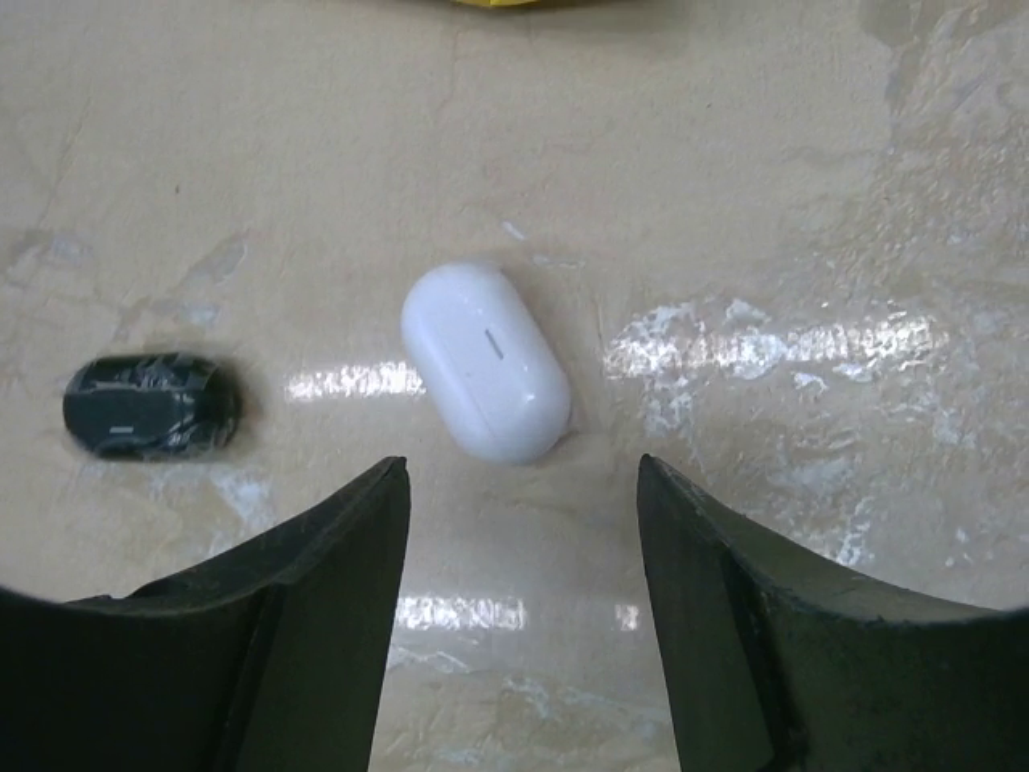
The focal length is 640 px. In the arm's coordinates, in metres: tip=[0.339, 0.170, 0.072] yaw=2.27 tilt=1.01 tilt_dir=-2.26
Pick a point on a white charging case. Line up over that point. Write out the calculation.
White charging case: pixel (494, 378)
Spot straight below the gripper: (571, 469)
Offset right in the picture ~ -0.017 m
Offset up in the picture ~ 0.027 m
Picture right, in the arm's axes = (cos(yaw), sin(yaw)) = (cos(2.27), sin(2.27)) = (-0.644, 0.765)
Picture up, in the arm's axes = (-sin(yaw), cos(yaw)) = (-0.765, -0.644)
Move = offset right * picture right + offset up * picture up = -0.017 * (-0.644, 0.765) + 0.027 * (-0.765, -0.644) = (-0.010, -0.030) m
New position = tip + move = (0.339, 0.170) + (-0.010, -0.030) = (0.329, 0.140) m
Length of the move = sqrt((-0.010)**2 + (-0.030)**2) = 0.032 m
Lined up to begin with (within 0.02 m)? 0.032 >= 0.02, so no
